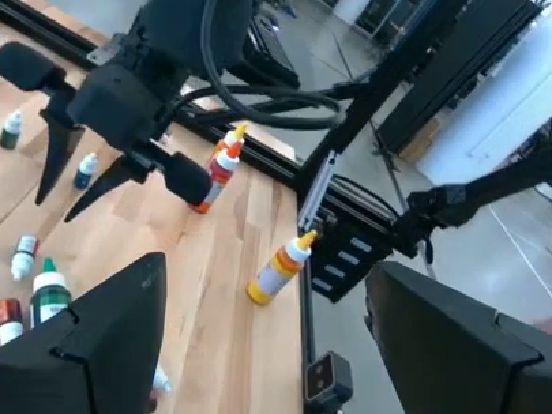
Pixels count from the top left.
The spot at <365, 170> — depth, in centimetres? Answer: 342.1 cm
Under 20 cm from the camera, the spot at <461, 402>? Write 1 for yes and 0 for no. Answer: 1
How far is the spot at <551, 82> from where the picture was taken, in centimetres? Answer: 360.3 cm
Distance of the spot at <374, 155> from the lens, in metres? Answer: 3.839 m
